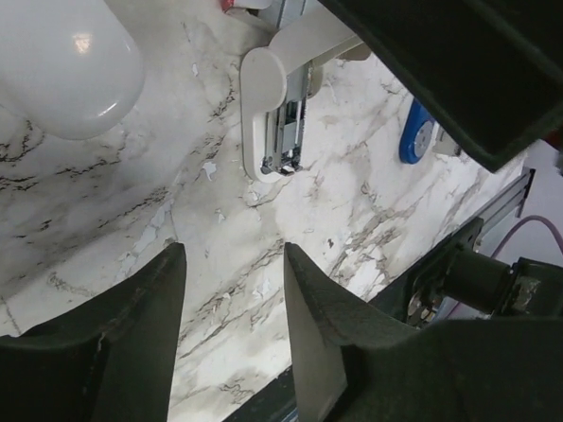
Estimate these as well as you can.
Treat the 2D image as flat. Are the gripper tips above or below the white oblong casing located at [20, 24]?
The gripper tips appear below the white oblong casing located at [20, 24] in the 2D image.
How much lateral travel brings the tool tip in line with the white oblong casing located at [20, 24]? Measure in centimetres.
3.6 cm left or so.
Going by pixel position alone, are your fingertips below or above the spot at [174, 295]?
The fingertips appear above the spot at [174, 295] in the shot.
